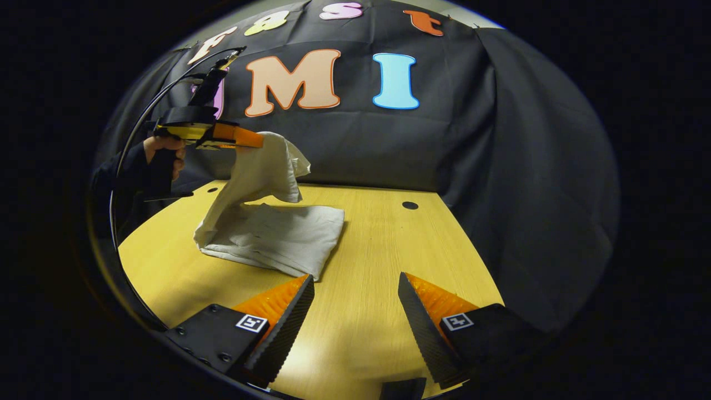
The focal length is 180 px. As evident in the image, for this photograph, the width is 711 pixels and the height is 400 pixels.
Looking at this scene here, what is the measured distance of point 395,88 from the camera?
47.5 cm

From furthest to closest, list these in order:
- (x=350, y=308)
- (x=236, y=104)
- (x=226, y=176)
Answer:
(x=226, y=176) → (x=236, y=104) → (x=350, y=308)

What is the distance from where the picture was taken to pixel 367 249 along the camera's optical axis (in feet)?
1.232

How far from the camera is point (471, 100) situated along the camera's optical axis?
441 millimetres

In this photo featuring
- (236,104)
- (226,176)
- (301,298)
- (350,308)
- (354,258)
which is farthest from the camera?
(226,176)

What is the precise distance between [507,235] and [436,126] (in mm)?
539

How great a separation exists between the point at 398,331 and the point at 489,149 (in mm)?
719

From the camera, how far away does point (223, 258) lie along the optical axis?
0.300 meters

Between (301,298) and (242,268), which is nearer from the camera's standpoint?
(301,298)

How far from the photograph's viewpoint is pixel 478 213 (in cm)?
65.8

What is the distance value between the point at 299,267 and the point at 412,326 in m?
0.240

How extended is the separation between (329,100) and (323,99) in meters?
0.023

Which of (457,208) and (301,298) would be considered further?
(457,208)

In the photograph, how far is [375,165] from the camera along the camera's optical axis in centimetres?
63.9

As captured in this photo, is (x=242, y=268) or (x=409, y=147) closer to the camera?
(x=242, y=268)

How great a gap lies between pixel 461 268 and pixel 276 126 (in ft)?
2.577

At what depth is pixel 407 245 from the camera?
0.387 meters

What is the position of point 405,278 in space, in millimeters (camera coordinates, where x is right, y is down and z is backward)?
(42, 72, -137)

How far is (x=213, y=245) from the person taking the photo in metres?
0.316

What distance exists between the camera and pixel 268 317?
75mm

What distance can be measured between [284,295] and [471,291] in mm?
318

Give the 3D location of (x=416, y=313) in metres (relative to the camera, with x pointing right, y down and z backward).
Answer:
(0.039, 0.080, -0.091)

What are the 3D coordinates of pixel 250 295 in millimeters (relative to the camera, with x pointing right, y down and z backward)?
(-186, 181, -233)
